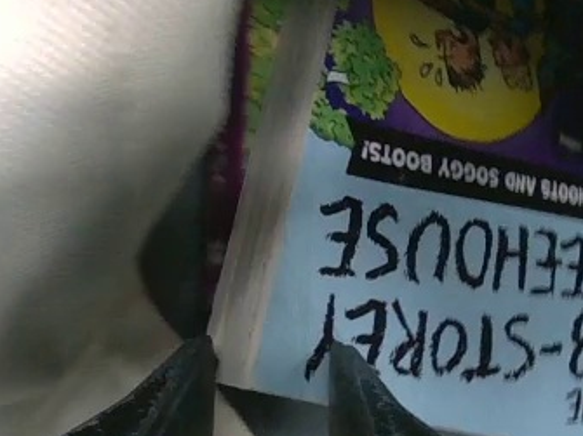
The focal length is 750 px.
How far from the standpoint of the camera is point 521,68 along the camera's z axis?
0.175 meters

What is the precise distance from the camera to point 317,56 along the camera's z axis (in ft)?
0.500

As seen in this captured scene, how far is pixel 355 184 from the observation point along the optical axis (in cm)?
15.2

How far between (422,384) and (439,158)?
0.049 m

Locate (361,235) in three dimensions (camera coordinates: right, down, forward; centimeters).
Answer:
(1.4, 0.4, 15.3)

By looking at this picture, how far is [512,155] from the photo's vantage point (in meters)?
0.171

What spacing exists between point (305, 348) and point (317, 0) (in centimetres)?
7.0

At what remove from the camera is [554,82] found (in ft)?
0.587

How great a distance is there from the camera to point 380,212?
0.509 feet

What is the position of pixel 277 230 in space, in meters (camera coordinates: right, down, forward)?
(-0.003, 0.003, 0.145)

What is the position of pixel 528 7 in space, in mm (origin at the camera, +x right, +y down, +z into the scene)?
(55, -49, 176)

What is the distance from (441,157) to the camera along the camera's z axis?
0.162m

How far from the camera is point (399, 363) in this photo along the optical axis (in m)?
0.158

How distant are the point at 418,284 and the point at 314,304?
26 mm

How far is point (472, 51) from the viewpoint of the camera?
168 millimetres
